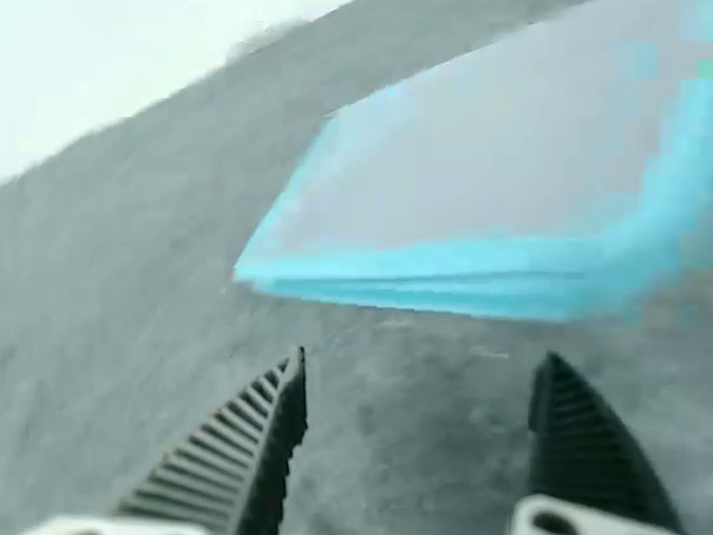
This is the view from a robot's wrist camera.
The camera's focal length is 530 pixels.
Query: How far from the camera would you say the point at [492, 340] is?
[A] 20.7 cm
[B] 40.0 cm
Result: [A]
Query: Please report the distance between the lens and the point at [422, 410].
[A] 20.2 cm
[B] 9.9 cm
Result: [A]
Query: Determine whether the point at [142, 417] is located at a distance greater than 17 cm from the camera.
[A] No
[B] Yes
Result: [B]
